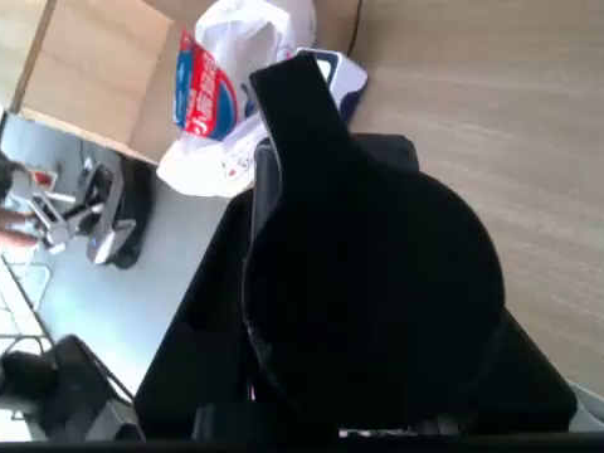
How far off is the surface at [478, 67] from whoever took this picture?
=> It's 46.4 cm away.
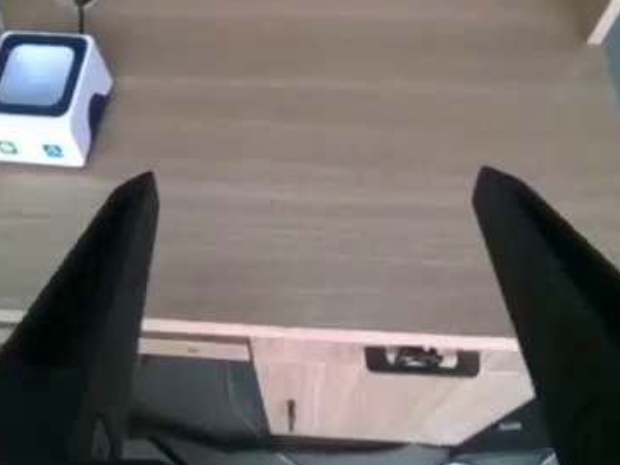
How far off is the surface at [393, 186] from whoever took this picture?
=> It's 49.6 cm away.
